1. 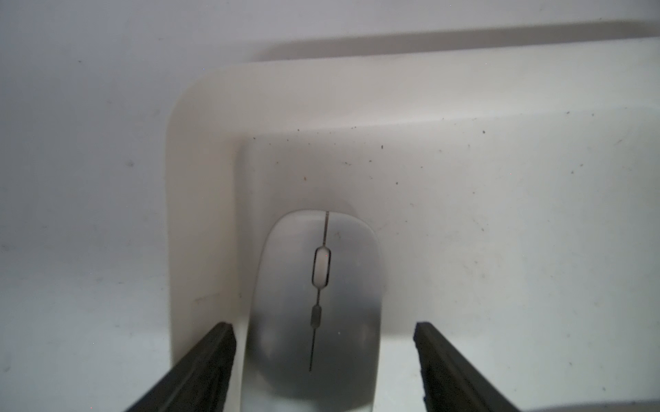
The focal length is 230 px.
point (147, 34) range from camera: 13.2 cm
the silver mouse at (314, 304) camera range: 9.8 cm
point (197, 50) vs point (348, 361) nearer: point (348, 361)
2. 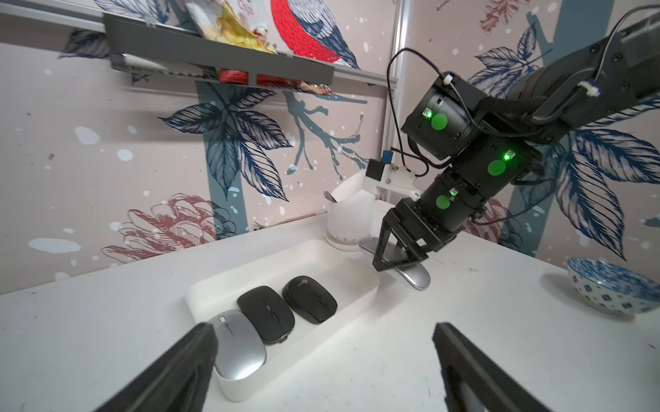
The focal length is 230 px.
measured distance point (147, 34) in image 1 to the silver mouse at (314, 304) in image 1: 16.6 cm
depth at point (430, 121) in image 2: 22.5 cm
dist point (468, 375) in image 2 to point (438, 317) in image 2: 36.2 cm
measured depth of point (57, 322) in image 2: 33.9 cm
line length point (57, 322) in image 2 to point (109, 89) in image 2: 38.6 cm
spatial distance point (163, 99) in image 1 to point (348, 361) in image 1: 15.7 cm
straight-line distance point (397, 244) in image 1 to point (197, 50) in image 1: 15.1 cm
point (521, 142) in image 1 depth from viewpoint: 12.5 cm
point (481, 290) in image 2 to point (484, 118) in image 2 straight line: 35.9 cm
